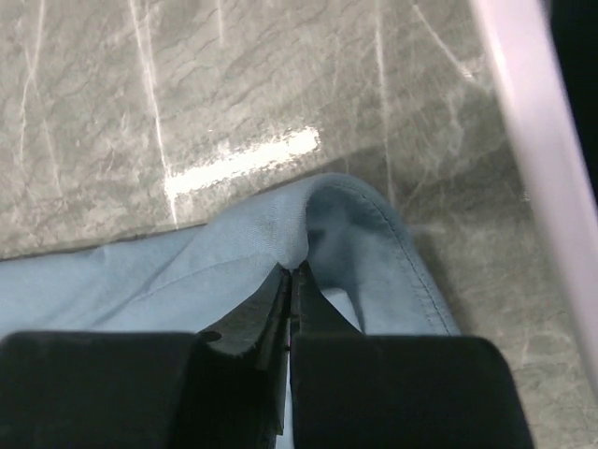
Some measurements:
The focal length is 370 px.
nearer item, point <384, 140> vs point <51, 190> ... Point <384, 140>
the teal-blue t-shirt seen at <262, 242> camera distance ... 16.8 cm
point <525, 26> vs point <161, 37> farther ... Point <161, 37>
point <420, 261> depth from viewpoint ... 16.8 cm
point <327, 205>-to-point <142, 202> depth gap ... 3.8 cm
